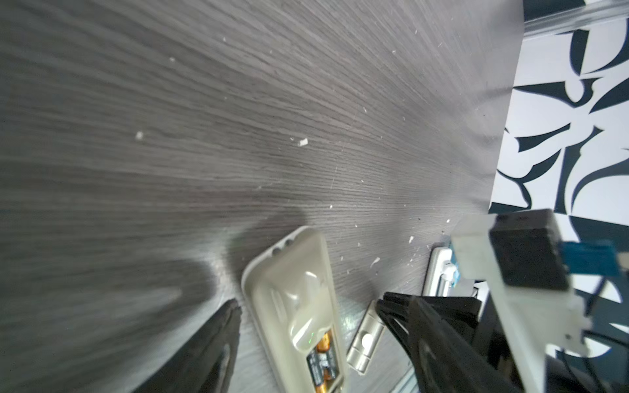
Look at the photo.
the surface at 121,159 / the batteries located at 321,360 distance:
142 mm
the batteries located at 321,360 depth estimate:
136 mm
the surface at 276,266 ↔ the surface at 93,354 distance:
67 mm
